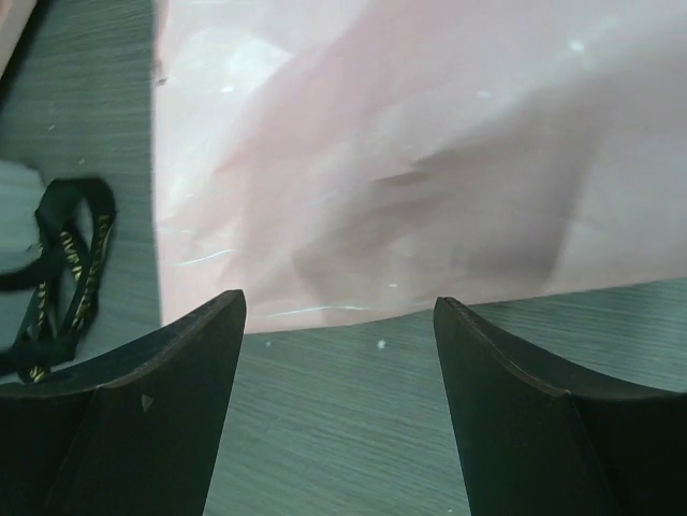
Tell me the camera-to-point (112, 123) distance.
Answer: 13.3 inches
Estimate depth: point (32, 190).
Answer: 14.7 inches
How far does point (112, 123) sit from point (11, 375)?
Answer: 10.4 inches
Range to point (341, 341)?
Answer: 9.9 inches
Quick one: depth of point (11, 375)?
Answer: 15.6 inches
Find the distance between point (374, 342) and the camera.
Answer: 9.5 inches
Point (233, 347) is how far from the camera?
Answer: 5.5 inches
